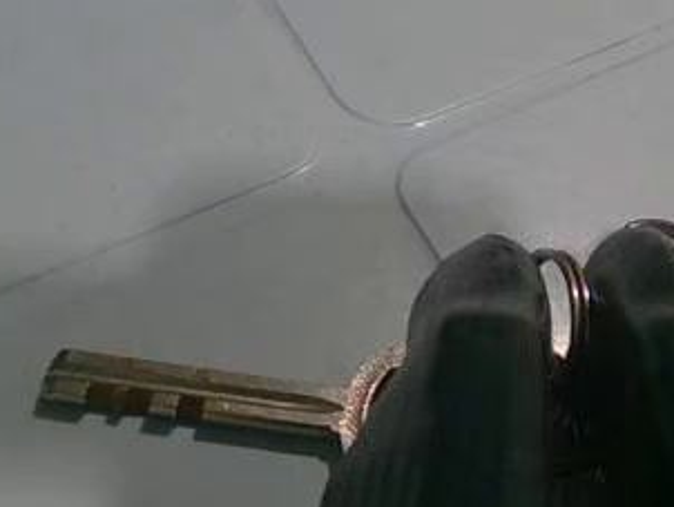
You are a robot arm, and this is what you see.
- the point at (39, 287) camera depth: 12 cm
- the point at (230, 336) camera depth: 12 cm
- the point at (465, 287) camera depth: 8 cm
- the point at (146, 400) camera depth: 11 cm
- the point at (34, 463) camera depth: 10 cm
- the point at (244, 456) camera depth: 10 cm
